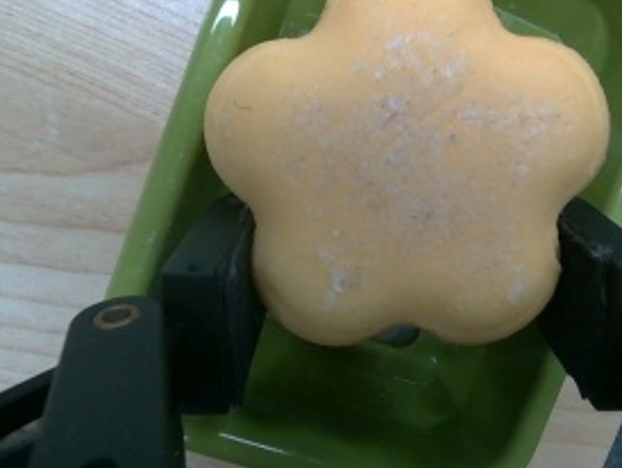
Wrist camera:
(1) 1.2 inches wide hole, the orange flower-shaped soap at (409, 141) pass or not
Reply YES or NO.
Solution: NO
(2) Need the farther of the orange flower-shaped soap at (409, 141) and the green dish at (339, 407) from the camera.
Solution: green dish
